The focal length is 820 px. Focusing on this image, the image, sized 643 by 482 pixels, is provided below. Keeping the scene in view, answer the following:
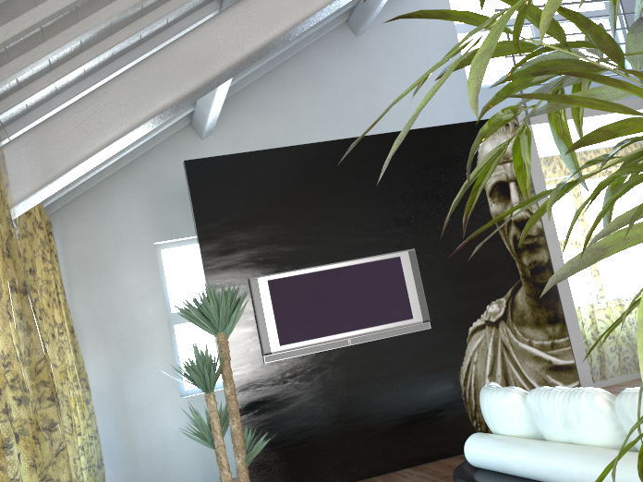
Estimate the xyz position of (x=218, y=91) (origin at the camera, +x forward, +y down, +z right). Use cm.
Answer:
(662, -121, -84)

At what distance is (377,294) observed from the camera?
635 cm

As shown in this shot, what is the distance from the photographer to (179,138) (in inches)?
313

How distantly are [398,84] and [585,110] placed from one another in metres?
2.16

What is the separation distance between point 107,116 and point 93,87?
77 cm

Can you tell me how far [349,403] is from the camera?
6220mm

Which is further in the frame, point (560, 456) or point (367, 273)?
point (367, 273)

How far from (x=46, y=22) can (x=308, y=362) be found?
3237 mm

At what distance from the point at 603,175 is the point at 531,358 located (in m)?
8.69

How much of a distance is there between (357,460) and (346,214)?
1.87 meters

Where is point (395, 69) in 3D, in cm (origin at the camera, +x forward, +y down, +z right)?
(859, -181, 78)

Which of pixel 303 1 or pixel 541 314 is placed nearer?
pixel 303 1

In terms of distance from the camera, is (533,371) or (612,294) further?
(612,294)

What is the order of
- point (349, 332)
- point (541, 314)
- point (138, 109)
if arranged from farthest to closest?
1. point (541, 314)
2. point (349, 332)
3. point (138, 109)

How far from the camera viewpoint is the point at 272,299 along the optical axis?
6.16 metres

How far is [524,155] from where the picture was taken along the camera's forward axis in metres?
1.08

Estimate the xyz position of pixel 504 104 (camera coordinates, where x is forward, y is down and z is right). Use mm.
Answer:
(8822, -1479, 1990)

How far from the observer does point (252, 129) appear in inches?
320

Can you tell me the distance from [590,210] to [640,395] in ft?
45.8

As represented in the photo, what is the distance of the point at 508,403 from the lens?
2848 millimetres

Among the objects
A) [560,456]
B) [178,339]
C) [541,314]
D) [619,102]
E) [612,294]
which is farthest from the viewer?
[612,294]

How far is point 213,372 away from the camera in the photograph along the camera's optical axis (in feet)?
15.4

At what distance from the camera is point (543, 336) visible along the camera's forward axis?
21.9 feet
